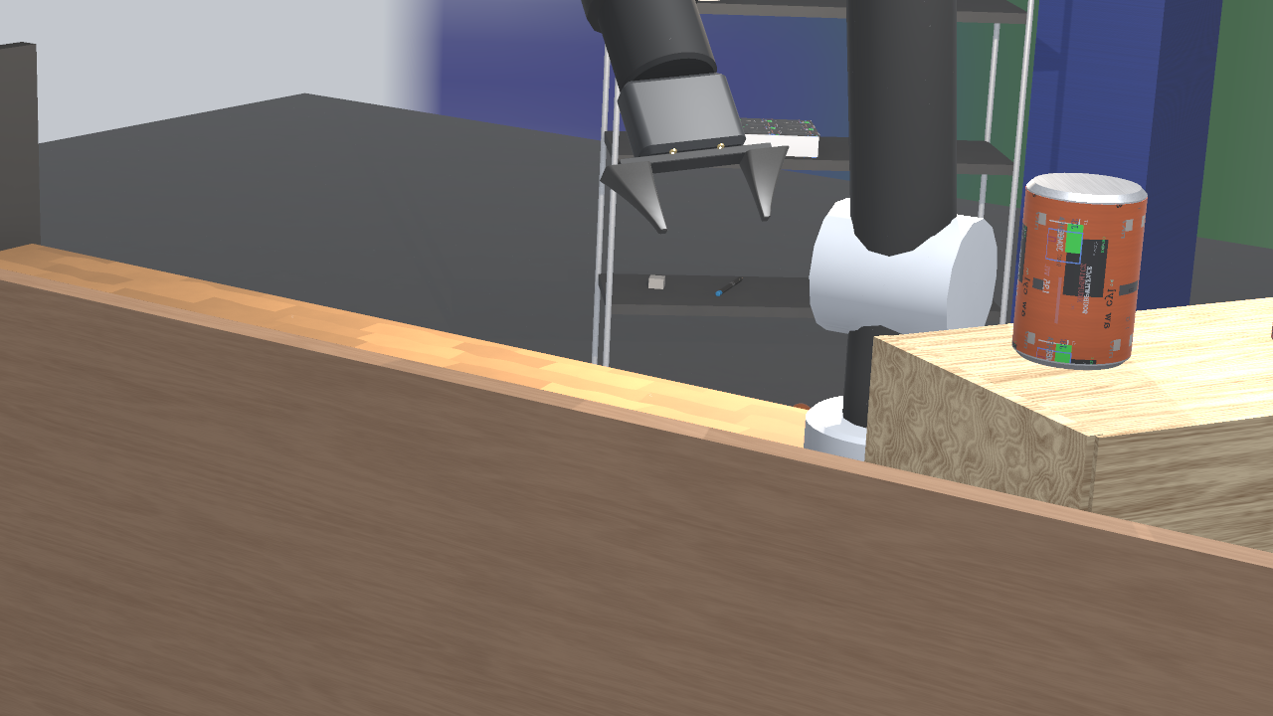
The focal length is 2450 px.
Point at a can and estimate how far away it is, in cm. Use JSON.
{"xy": [1079, 270], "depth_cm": 148.9}
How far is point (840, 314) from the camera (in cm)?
192.3
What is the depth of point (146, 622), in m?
1.487
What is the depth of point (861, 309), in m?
1.908
